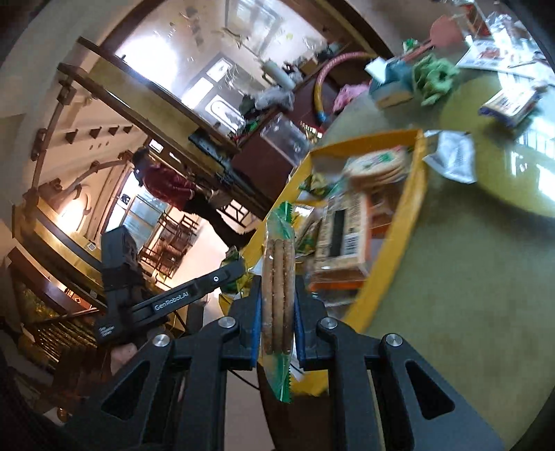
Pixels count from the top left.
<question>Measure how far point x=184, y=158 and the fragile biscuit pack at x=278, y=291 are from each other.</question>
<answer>1.385 m</answer>
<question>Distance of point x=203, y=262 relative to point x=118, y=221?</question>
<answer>3.059 m</answer>
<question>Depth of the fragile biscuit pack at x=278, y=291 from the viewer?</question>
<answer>0.097 m</answer>
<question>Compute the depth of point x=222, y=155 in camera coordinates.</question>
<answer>1.306 m</answer>
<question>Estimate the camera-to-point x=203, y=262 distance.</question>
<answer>3.146 m</answer>
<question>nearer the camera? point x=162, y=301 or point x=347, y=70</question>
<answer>point x=162, y=301</answer>
